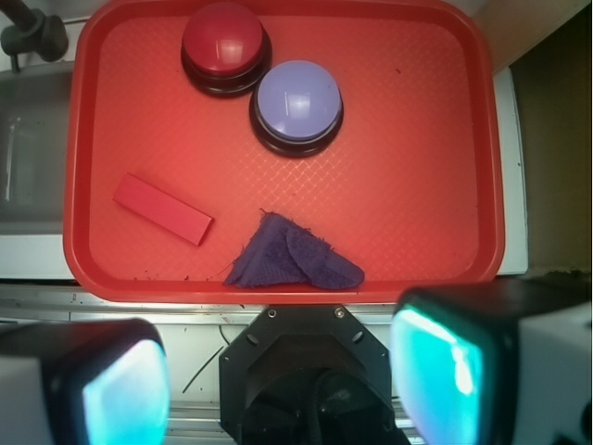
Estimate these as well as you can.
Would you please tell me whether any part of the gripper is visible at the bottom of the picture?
Yes, it is.
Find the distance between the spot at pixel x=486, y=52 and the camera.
29.0 cm.
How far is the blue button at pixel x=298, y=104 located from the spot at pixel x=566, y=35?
24.5 cm.
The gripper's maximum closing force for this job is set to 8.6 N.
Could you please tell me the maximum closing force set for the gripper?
The maximum closing force is set to 8.6 N.
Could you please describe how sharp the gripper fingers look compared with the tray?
The gripper fingers in the foreground look blurred, while the tray is in clearer focus.
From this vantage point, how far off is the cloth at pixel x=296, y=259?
26.4 cm.
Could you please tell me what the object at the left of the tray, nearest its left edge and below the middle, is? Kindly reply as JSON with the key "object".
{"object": "red rectangular block"}
